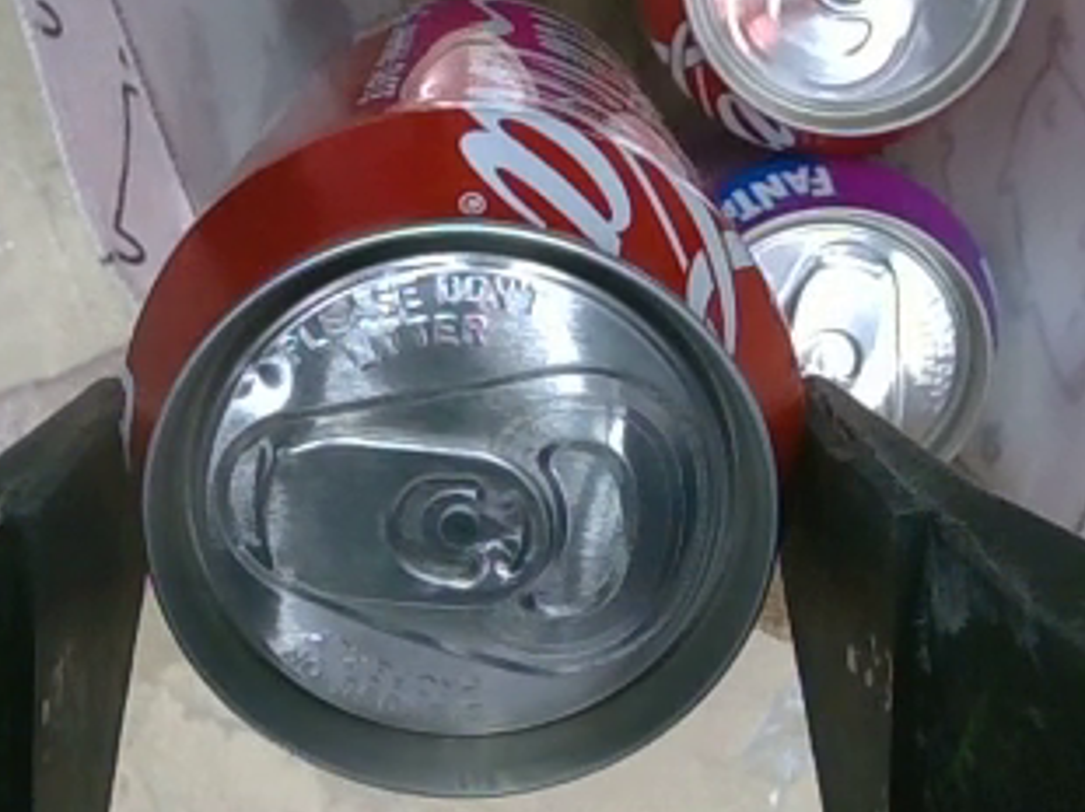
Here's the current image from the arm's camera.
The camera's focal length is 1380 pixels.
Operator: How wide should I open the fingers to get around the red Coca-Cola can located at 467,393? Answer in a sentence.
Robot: It's about 6.5 centimetres across.
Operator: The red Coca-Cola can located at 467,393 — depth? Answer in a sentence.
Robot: It's about 12.3 centimetres away.
